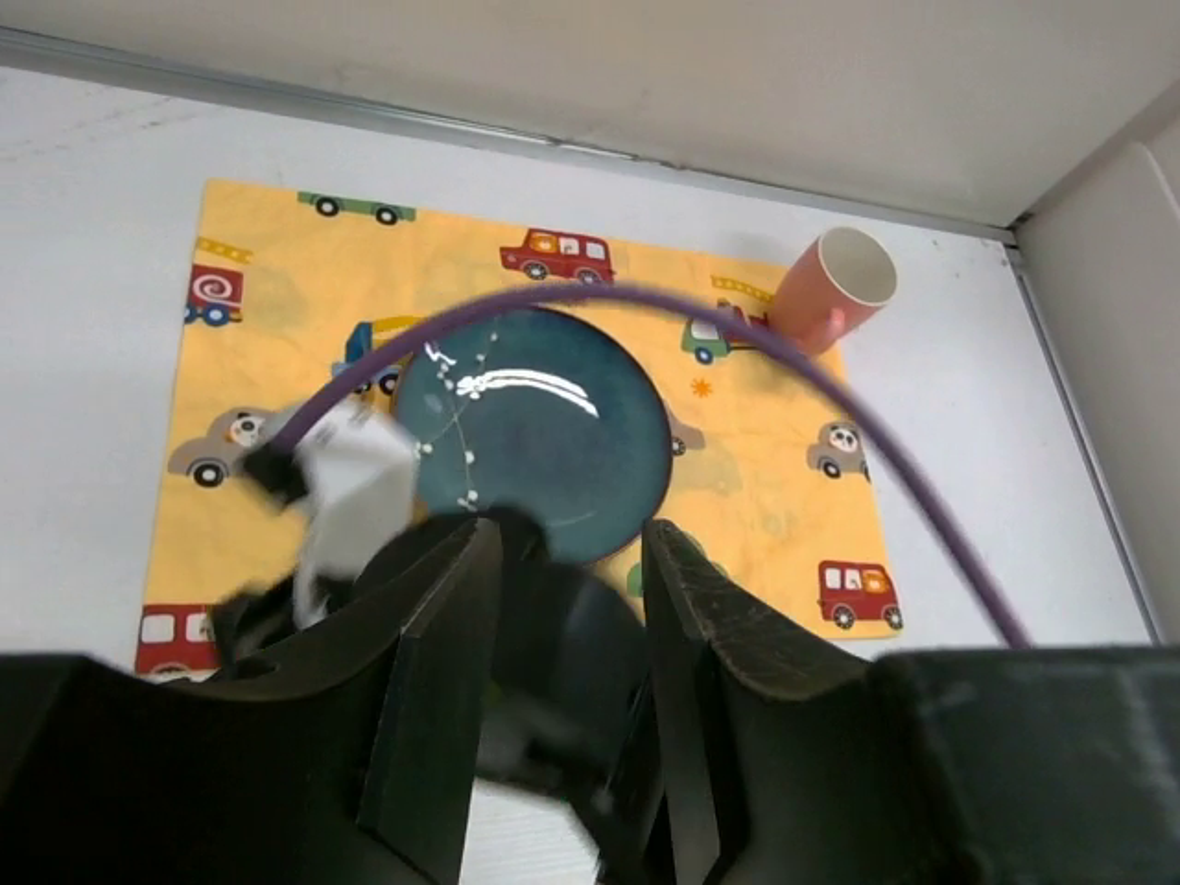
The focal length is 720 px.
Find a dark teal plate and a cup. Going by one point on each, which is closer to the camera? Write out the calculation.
Dark teal plate: pixel (530, 413), depth ≈ 55.7 cm
Cup: pixel (841, 281), depth ≈ 64.4 cm
Depths: 55.7 < 64.4
Closer to the camera: dark teal plate
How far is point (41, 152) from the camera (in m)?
0.513
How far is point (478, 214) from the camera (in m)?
0.622
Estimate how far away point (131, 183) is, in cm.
52.7
